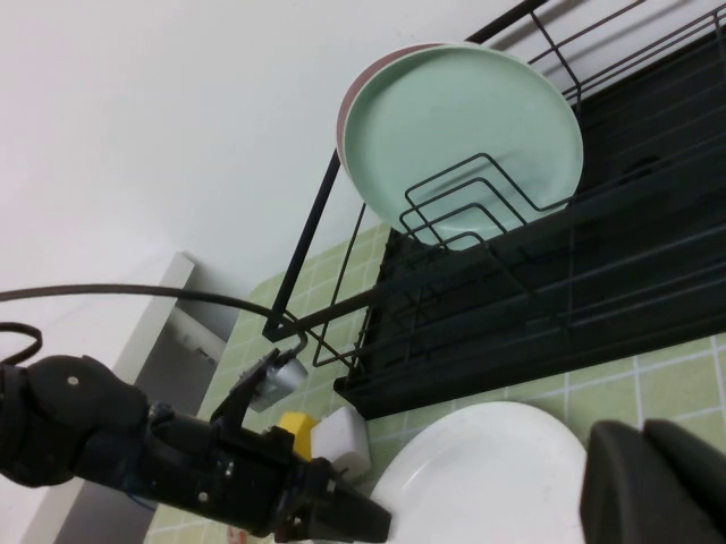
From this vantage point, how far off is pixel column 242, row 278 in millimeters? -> 1042
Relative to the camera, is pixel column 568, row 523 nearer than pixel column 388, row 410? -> yes
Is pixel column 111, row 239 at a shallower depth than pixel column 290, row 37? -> no
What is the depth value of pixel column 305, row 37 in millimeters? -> 707
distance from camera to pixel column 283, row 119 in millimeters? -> 792
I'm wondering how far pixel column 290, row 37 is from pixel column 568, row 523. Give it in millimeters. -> 534
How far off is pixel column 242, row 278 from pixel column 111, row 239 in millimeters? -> 208
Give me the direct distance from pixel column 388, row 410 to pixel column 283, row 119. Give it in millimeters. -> 382
